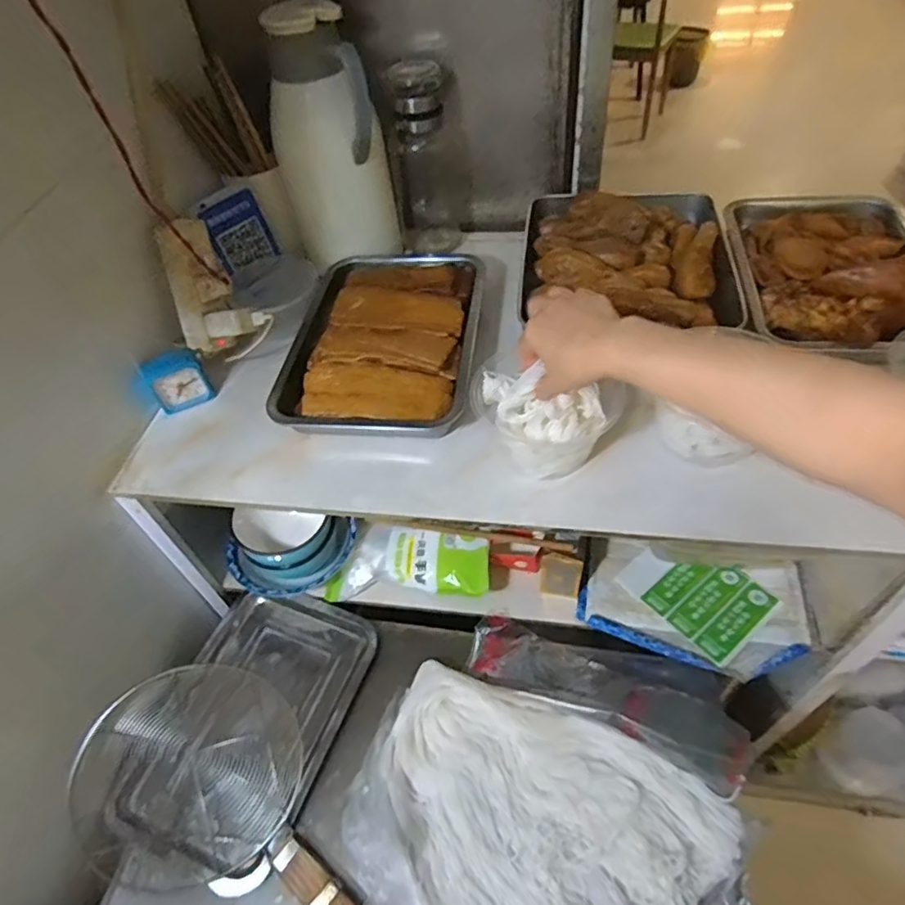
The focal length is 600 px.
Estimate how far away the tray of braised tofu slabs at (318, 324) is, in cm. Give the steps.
Edge pixels: (270, 418), (481, 262)
True size ≈ 30.8 cm
Size in the image = √((481 − 270)² + (418 − 262)²) = 262 px
Depth = focal length × true size / size in the image = 600 × 30.8 / 262 = 70.5 cm
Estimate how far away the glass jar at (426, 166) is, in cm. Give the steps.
Edge pixels: (417, 57), (440, 253)
True size ≈ 26.7 cm
Size in the image = √((440 − 417)² + (253 − 57)²) = 197 px
Depth = focal length × true size / size in the image = 600 × 26.7 / 197 = 81.3 cm
